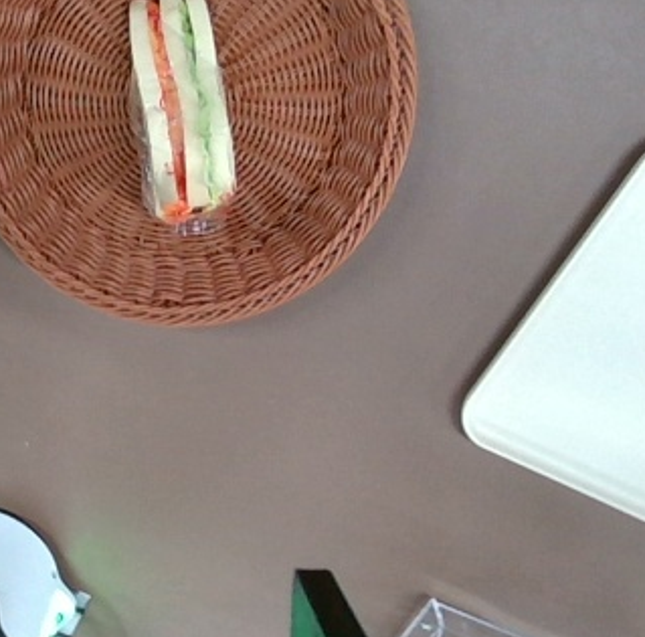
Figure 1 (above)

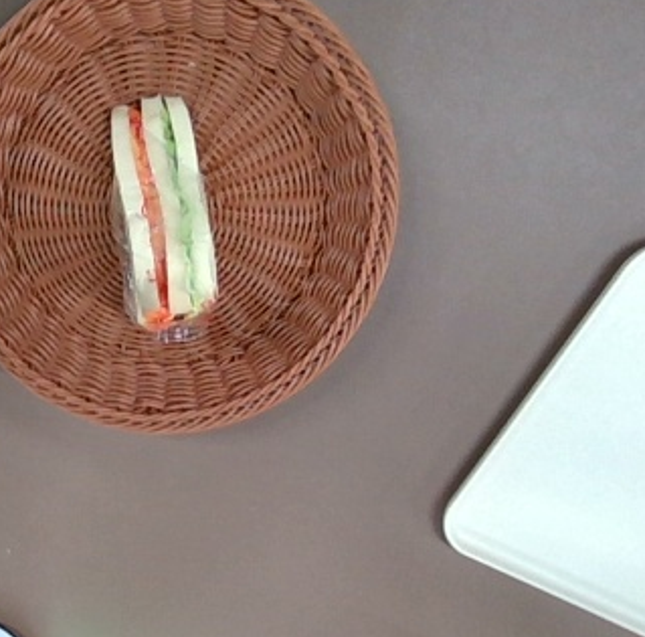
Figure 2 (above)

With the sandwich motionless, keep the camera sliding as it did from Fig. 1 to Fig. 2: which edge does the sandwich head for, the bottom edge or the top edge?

The bottom edge.

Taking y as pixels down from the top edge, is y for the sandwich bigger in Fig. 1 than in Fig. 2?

No.

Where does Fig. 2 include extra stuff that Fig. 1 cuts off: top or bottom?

Top.

